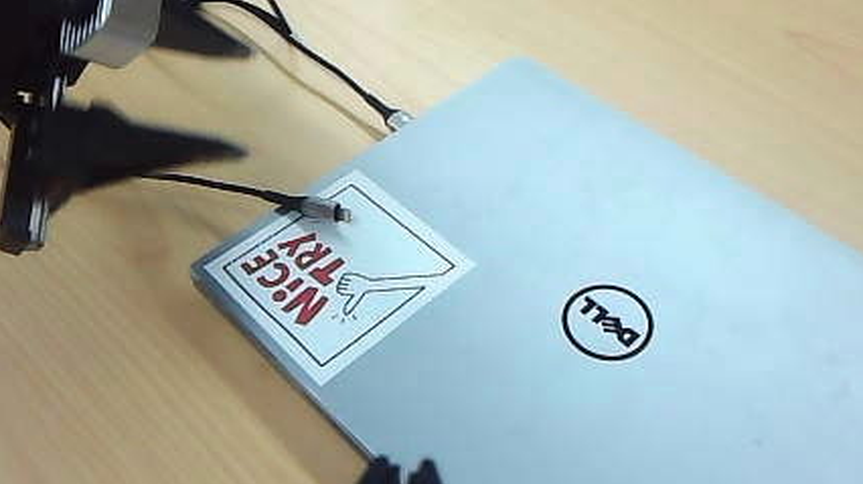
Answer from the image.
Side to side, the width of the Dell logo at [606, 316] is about 39 millimeters.
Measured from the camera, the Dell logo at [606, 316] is 409 millimeters away.
